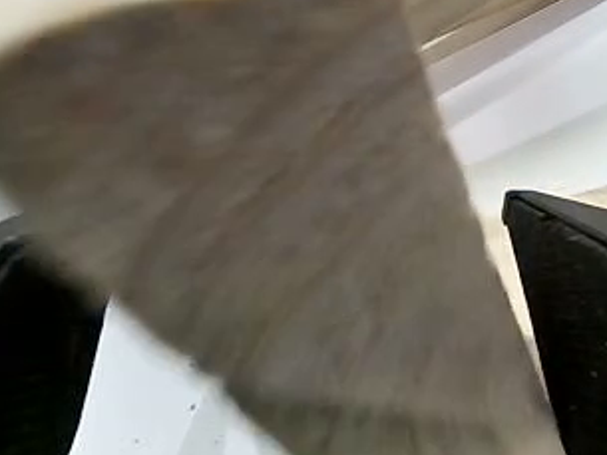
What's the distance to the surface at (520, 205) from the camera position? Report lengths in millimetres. I'd say 80 millimetres.
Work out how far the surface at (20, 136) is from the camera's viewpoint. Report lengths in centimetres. That's 5 centimetres.
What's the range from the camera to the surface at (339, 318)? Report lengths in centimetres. 7 centimetres, roughly.
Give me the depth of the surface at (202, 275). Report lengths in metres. 0.06 metres.
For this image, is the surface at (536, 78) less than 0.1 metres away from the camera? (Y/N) N
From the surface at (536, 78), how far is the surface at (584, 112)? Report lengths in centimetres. They're about 3 centimetres apart.
